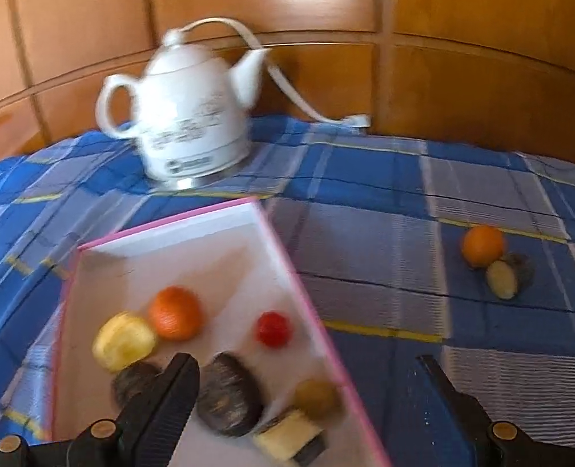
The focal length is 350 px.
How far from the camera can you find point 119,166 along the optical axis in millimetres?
494

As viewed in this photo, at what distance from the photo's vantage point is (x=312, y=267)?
0.982 feet

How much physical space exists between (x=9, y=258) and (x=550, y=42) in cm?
81.3

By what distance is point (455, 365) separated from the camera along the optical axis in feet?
0.698

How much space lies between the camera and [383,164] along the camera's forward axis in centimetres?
44.5

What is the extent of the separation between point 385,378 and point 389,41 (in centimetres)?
47.0

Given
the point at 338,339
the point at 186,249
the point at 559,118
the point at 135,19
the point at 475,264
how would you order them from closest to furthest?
the point at 338,339 → the point at 475,264 → the point at 186,249 → the point at 559,118 → the point at 135,19

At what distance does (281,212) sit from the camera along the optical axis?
1.198ft

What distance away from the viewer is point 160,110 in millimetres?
378

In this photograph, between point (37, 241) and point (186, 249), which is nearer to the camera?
point (186, 249)

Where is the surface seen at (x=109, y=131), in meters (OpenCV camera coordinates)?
(-0.246, -0.146, 0.430)

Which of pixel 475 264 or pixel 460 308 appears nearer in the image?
pixel 460 308

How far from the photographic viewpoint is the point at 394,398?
0.650 feet

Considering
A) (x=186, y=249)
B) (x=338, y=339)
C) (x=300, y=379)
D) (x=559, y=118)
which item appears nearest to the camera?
(x=300, y=379)

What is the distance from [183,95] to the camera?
14.68 inches

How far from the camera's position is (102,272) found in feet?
1.021

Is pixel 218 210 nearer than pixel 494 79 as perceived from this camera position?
Yes

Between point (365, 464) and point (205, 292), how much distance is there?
0.600ft

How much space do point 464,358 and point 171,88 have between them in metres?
0.400

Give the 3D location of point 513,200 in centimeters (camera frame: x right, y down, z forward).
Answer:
(28.0, -4.7, 37.2)

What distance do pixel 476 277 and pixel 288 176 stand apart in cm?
24.8

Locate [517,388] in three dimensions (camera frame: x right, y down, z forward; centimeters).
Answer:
(16.1, 10.5, 18.9)

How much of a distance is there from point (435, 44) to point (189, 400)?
0.545 metres
